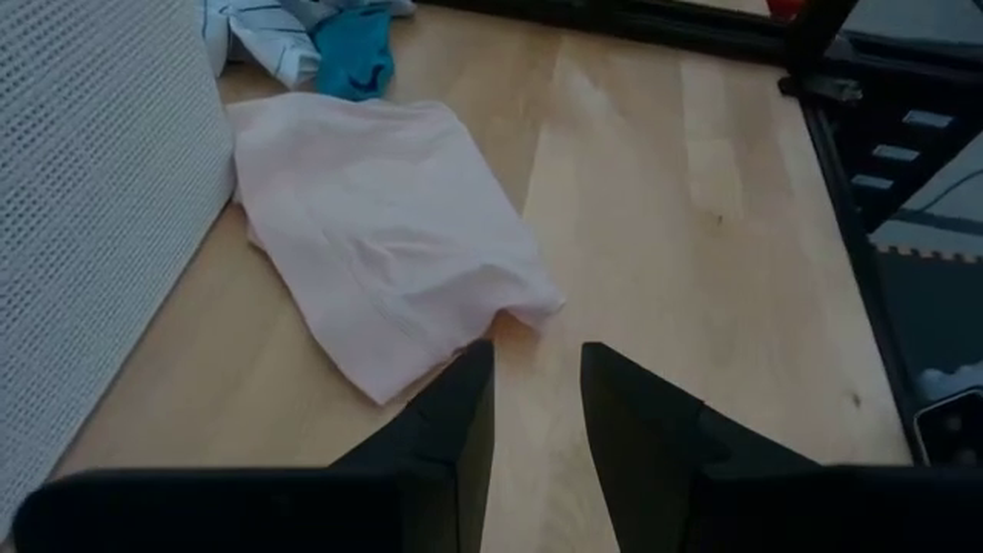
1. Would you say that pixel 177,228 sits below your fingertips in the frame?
No.
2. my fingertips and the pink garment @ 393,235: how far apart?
22.7 centimeters in a straight line.
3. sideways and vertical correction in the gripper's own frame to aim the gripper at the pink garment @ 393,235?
The gripper should go 7.6 centimeters to the left and 2.6 centimeters down.
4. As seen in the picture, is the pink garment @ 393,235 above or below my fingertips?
The pink garment @ 393,235 appears above the fingertips in the picture.
